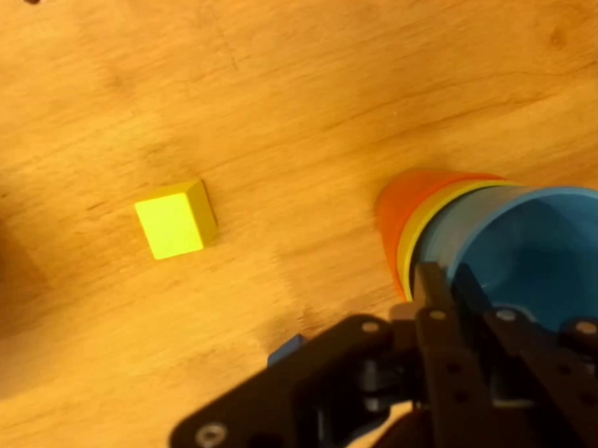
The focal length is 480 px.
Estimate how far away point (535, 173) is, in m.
0.32
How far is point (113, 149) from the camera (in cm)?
27.3
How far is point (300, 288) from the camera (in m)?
0.32
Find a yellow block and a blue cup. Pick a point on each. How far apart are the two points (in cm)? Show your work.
Yellow block: at (175, 214), depth: about 26.3 cm
Blue cup: at (554, 246), depth: about 20.6 cm
Offset in the image plane: about 18.4 cm
Depth offset = 26.3 - 20.6 = 5.7 cm
Distance = sqrt(offset in the image plane^2 + depth offset^2) = sqrt(18.4^2 + 5.7^2) = 19.3 cm
